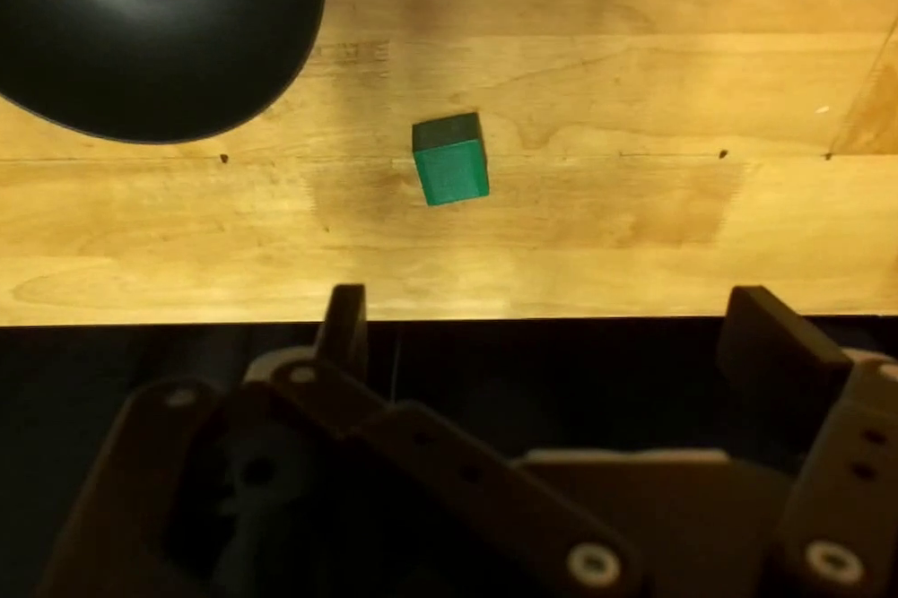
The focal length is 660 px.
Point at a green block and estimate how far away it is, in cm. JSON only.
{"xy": [451, 163], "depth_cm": 37.6}
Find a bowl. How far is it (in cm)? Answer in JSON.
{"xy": [121, 56], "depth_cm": 32.2}
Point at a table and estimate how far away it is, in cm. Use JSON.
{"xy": [588, 256], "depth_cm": 46.7}
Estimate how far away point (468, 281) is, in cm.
48.3
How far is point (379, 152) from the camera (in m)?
0.40
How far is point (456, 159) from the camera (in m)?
0.38
